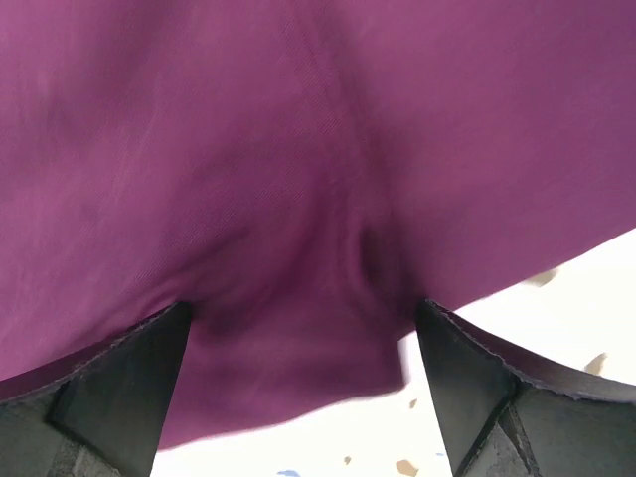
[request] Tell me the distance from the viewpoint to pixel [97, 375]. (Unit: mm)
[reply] 86
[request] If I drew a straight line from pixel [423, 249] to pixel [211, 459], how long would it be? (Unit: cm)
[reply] 15.6
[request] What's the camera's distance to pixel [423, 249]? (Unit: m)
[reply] 0.153
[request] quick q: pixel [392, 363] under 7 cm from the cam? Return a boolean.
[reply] False
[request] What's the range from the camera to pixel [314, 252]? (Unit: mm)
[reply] 148
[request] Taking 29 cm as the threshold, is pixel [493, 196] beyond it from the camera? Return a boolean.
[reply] False
